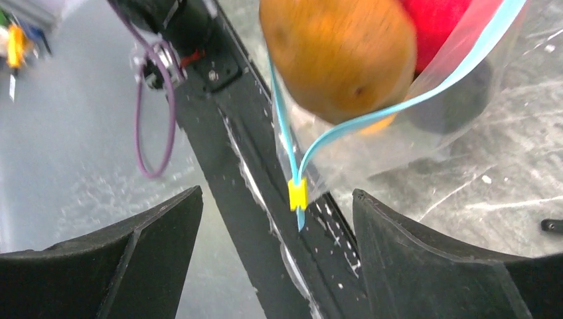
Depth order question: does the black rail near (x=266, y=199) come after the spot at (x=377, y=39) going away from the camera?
yep
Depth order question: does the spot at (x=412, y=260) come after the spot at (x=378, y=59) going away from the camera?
nope
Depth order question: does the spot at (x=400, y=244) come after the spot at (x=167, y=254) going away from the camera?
nope
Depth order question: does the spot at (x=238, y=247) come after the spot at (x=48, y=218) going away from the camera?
nope
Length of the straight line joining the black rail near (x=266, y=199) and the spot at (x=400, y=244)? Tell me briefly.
0.255 meters
